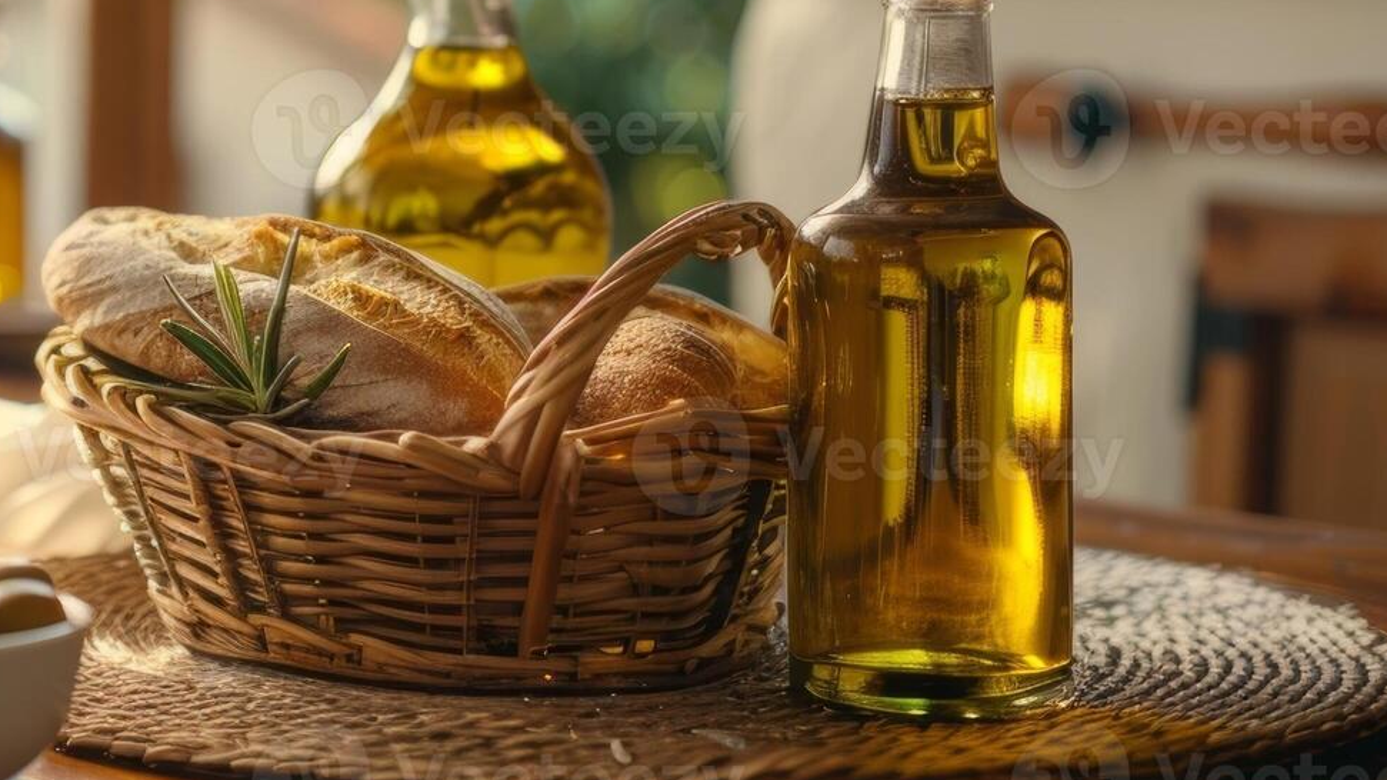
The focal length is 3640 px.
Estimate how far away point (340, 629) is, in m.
1.154
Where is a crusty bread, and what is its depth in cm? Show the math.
Position in the image: (333, 305)
Endpoints: (47, 250), (523, 365)
Size in the image = √((523 - 47)² + (365 - 250)²) = 490 px
Actual size ≈ 16.0 cm
Depth = focal length · actual size / size in the image = 3640 · 16.0 / 490 = 118.9 cm
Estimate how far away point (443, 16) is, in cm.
137.7
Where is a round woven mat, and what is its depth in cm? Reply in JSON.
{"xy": [744, 720], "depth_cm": 111.3}
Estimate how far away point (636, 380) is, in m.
1.158
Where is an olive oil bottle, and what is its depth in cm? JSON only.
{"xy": [934, 373], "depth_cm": 110.0}
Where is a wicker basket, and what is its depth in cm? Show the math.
Position in the image: (464, 517)
Endpoints: (127, 533), (780, 503)
Size in the image = √((780 - 127)² + (533 - 503)²) = 654 px
Actual size ≈ 20.4 cm
Depth = focal length · actual size / size in the image = 3640 · 20.4 / 654 = 113.5 cm
